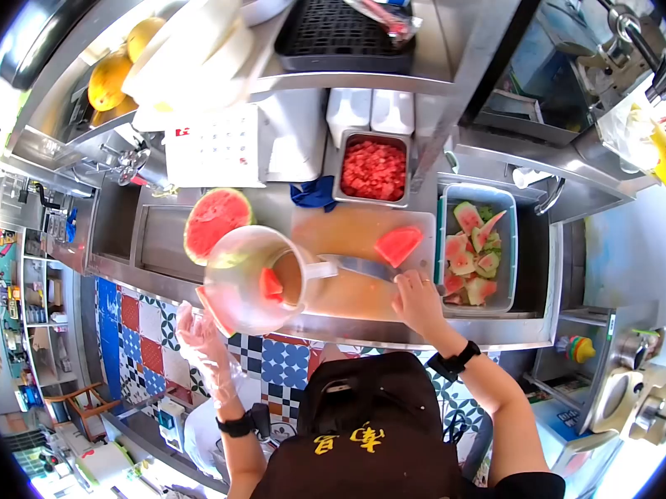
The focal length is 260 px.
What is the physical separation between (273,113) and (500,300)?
0.790 meters

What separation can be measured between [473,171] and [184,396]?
8.302 feet

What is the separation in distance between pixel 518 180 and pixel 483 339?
2242 millimetres

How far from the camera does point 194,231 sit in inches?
23.47

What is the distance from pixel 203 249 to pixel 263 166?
31.3cm

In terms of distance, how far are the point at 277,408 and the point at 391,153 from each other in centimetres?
170.1

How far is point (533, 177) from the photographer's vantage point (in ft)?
1.710

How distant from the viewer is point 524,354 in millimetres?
1178

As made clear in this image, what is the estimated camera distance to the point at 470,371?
0.356m

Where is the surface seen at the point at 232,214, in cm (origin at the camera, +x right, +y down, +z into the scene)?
(-24.3, -8.3, 58.2)

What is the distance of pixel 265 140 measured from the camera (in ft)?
1.213

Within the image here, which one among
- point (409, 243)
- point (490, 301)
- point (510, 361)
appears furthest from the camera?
point (510, 361)

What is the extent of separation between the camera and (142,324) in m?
1.745

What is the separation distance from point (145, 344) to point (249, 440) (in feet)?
7.357

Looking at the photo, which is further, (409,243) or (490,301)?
(490,301)

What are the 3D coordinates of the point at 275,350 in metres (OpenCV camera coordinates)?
(-0.366, 0.644, 1.519)

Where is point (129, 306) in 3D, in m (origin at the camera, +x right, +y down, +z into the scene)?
(-1.916, 0.552, 1.794)

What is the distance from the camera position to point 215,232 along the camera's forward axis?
576 mm

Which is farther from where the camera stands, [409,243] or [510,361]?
[510,361]

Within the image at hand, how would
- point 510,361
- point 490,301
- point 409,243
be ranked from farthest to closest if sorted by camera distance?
1. point 510,361
2. point 490,301
3. point 409,243

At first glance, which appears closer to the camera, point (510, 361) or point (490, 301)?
point (490, 301)

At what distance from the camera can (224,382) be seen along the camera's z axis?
1.188ft

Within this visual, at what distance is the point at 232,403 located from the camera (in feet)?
1.163
